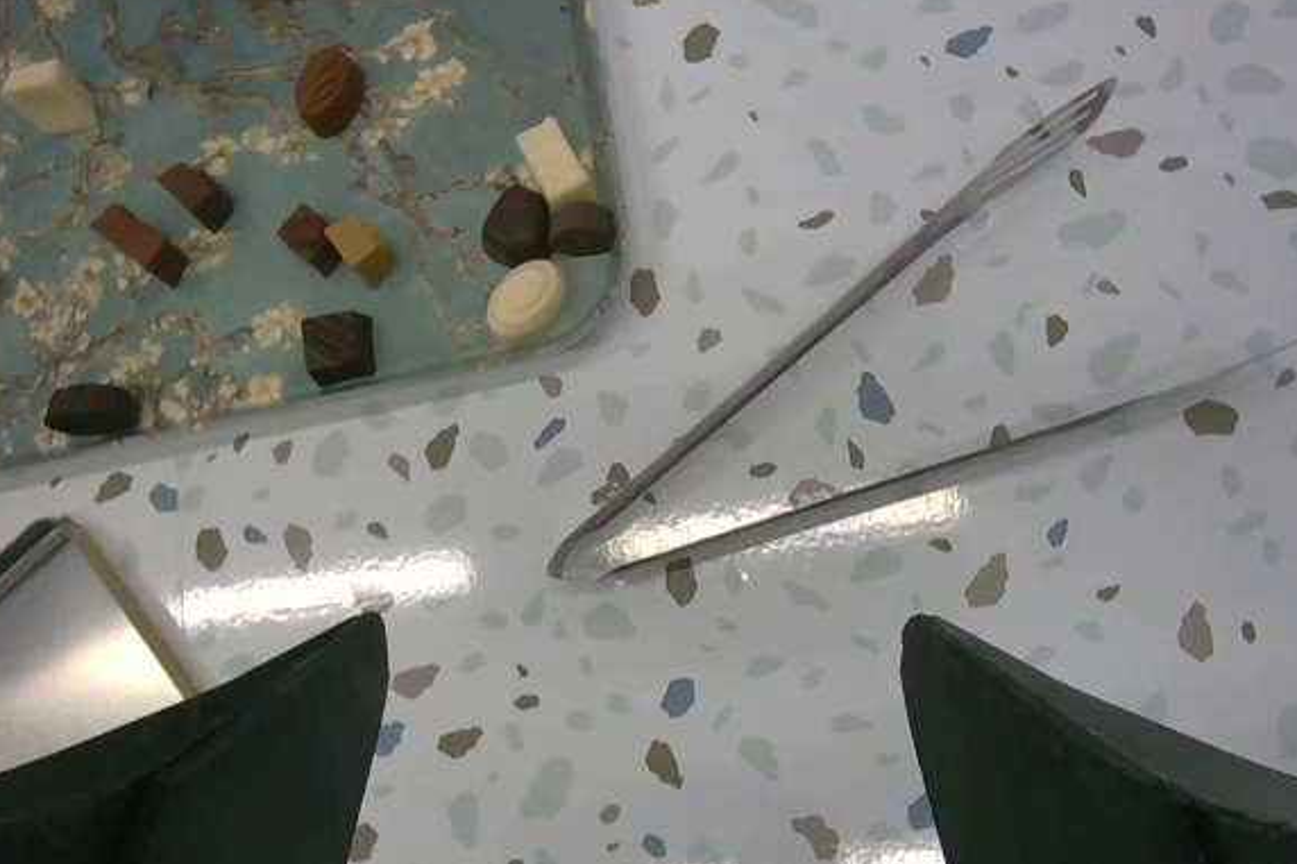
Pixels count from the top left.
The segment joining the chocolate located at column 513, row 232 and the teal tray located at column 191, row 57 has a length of 19.4 cm.
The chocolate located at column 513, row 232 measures 2.6 cm across.
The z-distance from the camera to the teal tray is 40.9 cm.
